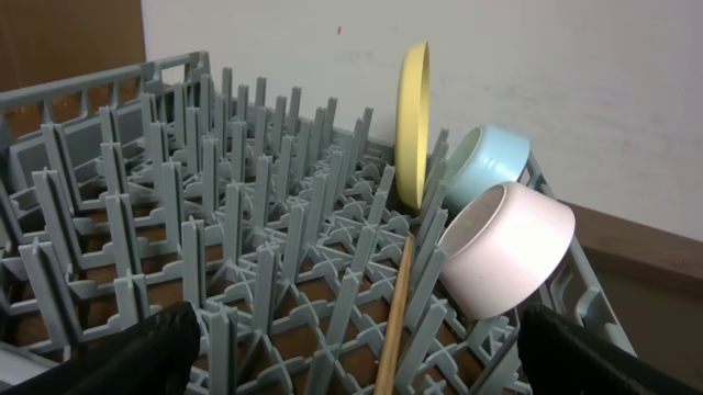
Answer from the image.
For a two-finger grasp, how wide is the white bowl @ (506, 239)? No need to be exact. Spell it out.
ten centimetres
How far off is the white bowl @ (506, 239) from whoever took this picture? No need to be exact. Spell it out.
twenty-four centimetres
